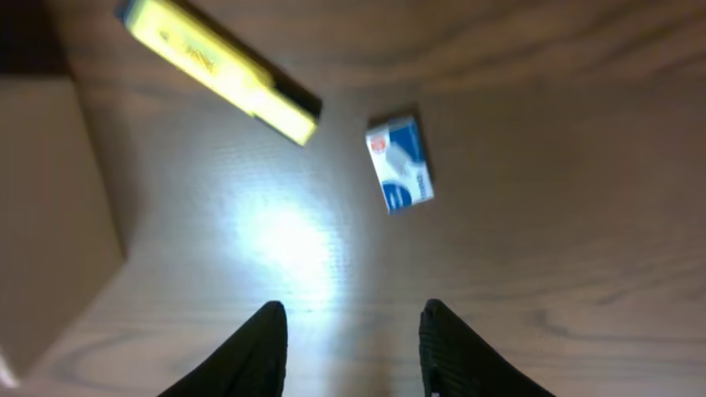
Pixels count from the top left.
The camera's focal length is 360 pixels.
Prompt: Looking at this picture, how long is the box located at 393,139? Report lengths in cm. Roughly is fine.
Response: 5

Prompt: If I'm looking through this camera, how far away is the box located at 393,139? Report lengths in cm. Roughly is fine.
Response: 21

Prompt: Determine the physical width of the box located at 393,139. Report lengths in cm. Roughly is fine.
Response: 3

